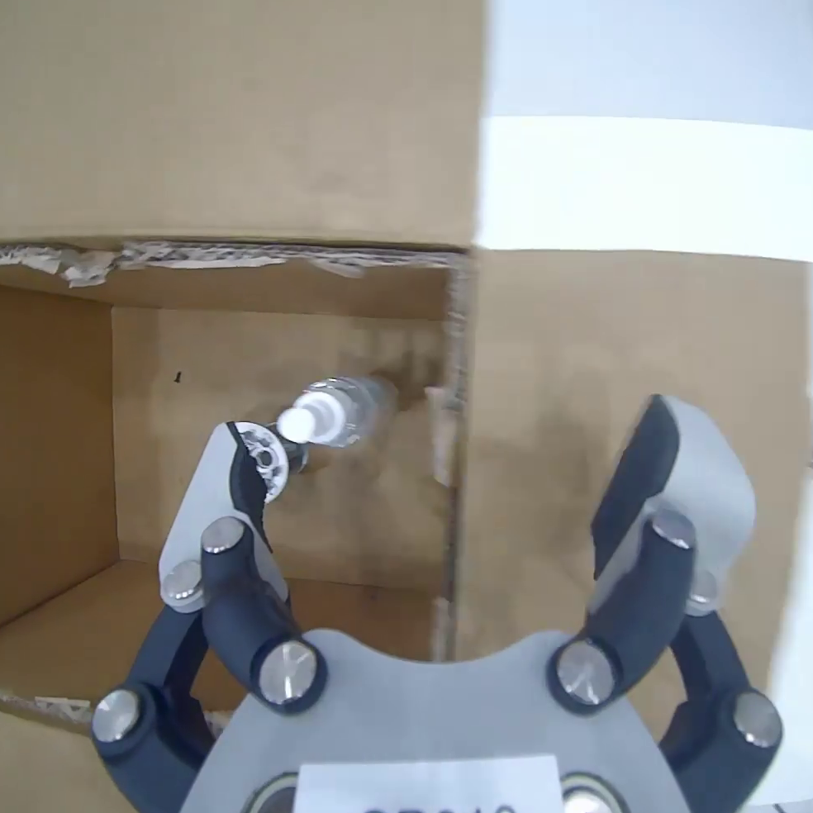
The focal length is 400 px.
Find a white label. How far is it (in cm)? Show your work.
Position in the image: (430, 789)
Edge pixels: (297, 786), (561, 786)
Size in the image = 561 - 297 = 264 px
True size: about 3.2 cm
Depth = focal length * true size / size in the image = 400 * 3.2 / 264 = 4.8 cm
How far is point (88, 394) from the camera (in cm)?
29.0
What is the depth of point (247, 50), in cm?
13.0
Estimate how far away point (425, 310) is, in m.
0.260
